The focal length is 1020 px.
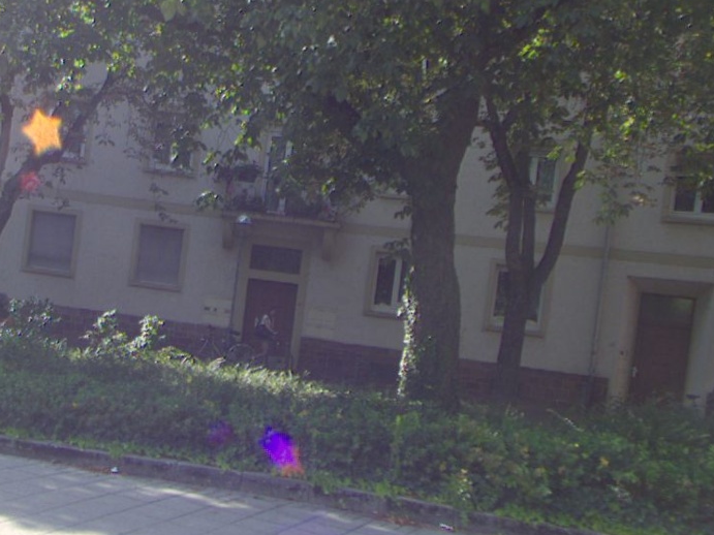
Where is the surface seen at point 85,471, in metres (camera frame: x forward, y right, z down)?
(7.46, -2.04, 1.49)

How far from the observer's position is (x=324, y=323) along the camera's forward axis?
27.6 meters

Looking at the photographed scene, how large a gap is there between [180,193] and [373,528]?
21.4 m

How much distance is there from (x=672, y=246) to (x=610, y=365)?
3.05 metres

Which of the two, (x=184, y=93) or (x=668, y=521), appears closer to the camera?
(x=668, y=521)

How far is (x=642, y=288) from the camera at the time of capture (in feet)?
89.7

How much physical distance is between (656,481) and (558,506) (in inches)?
27.3

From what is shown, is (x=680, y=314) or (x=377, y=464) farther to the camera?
(x=680, y=314)

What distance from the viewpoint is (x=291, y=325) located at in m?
27.8

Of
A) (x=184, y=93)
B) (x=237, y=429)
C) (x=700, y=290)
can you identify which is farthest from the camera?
(x=700, y=290)

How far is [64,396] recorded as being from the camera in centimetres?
828

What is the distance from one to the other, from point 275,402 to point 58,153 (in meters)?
19.8

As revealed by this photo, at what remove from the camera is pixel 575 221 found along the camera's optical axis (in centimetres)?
2728

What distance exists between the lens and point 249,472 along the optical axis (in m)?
7.68

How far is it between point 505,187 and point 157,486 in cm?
2107

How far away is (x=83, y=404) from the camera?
808 cm

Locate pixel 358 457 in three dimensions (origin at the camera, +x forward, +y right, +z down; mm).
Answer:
(7835, -15, 1372)

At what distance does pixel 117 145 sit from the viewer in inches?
1074

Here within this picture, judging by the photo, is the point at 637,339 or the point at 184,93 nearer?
the point at 184,93

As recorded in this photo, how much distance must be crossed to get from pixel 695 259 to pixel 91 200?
15036 mm

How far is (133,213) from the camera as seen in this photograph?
27297 mm

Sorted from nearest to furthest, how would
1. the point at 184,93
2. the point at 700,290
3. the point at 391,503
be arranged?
the point at 391,503 → the point at 184,93 → the point at 700,290

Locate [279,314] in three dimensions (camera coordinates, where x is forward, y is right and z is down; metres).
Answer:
(27.81, -2.13, 1.21)
